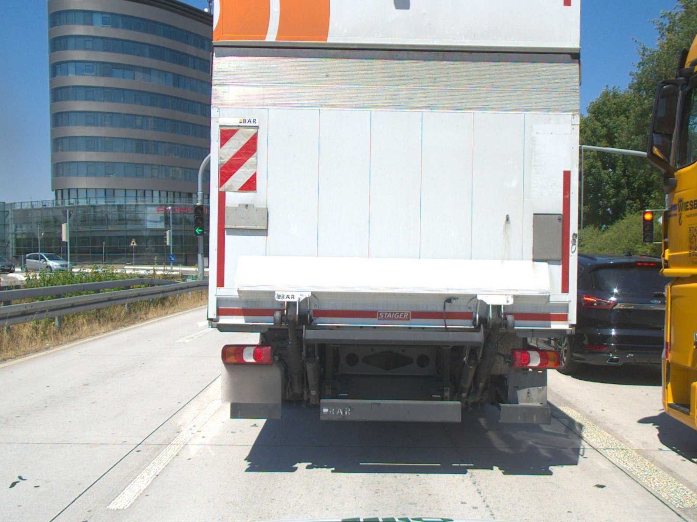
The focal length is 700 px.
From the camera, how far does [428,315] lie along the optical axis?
4747 mm

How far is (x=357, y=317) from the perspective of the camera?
4783 millimetres

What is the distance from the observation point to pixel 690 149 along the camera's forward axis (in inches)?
226

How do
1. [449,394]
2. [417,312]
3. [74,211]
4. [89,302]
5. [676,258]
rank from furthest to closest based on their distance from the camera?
[74,211]
[89,302]
[676,258]
[449,394]
[417,312]

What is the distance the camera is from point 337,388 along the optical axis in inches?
207

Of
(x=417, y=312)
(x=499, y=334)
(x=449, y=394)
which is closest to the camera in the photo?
(x=417, y=312)

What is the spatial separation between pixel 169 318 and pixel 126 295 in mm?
1216

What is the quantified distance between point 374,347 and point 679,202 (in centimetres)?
282

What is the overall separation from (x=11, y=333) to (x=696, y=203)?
34.7 ft

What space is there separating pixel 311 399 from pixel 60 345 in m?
8.48

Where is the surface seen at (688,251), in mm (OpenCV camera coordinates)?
(2736, -74, 5626)

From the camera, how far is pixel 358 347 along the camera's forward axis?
521 centimetres

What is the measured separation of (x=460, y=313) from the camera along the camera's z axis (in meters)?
4.77

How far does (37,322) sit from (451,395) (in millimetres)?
9973

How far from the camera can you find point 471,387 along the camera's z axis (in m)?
5.01

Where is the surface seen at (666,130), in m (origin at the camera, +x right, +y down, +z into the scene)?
(2.56, -1.00, 5.61)

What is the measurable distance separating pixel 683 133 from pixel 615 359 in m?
4.25

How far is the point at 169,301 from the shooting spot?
68.9ft

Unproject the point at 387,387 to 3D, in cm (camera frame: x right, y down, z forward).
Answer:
(30, 92, 536)

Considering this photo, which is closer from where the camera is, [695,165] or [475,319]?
[475,319]

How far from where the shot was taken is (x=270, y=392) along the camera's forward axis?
502 centimetres

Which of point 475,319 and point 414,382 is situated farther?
point 414,382

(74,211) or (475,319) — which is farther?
(74,211)
